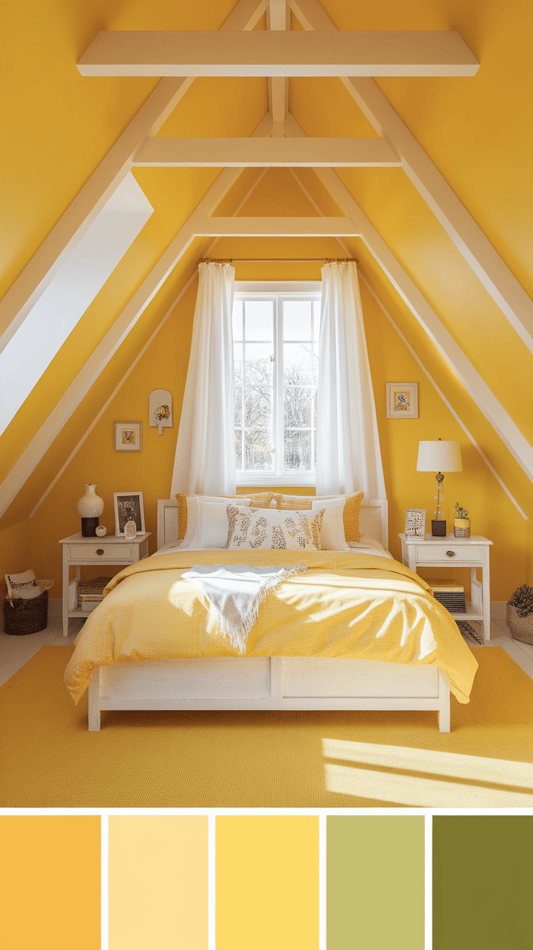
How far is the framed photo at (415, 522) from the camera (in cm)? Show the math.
Opposite edges: (415, 508), (413, 538)
True size ≈ 19.7 cm
Size in pixels = √((415 - 413)² + (538 - 508)²) = 30 px
Focal length ≈ 610 px
Depth = focal length × true size / size in pixels = 610 × 19.7 / 30 = 400.6 cm
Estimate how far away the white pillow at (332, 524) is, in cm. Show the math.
Opposite edges: (328, 499), (331, 550)
True size ≈ 32.1 cm
Size in pixels = √((331 - 328)² + (550 - 499)²) = 51 px
Depth = focal length × true size / size in pixels = 610 × 32.1 / 51 = 383.9 cm
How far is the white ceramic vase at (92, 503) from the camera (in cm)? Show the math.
Opposite edges: (90, 484), (90, 517)
True size ≈ 22.4 cm
Size in pixels = 517 - 484 = 33 px
Depth = focal length × true size / size in pixels = 610 × 22.4 / 33 = 414.1 cm
